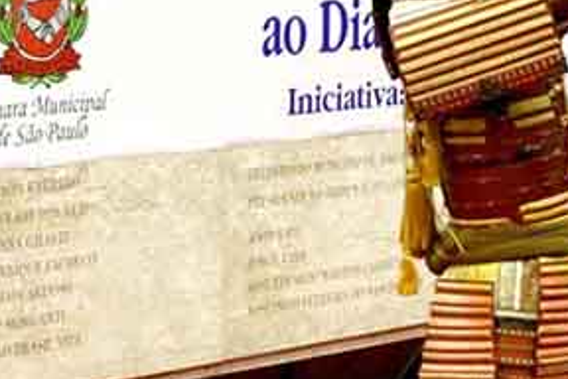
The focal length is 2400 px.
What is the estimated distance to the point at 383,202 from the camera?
25.7ft

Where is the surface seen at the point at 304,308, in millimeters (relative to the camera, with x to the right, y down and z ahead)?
(66, 378, 7622)

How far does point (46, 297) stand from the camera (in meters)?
6.92

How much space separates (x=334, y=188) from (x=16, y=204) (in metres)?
1.23

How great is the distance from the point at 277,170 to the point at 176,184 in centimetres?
40

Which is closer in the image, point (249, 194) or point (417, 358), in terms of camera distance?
point (417, 358)

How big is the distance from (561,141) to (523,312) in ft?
1.33

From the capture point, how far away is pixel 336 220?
7680 millimetres

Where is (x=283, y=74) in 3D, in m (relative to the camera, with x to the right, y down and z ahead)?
(0.00, -0.36, 7.49)

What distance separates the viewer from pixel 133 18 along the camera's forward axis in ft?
23.3

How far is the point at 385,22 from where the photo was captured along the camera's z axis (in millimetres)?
5294

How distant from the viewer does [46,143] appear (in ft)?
22.7

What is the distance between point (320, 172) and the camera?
25.0 ft

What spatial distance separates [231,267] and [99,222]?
0.55 meters

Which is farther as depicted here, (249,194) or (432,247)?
(249,194)

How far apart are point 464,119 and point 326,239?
96.2 inches

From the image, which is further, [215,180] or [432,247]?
[215,180]

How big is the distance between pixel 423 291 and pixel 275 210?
728 millimetres

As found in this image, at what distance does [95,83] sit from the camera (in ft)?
23.1

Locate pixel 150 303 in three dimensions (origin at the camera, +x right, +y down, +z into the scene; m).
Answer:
(-0.40, 0.34, 7.21)

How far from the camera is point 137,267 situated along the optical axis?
716cm
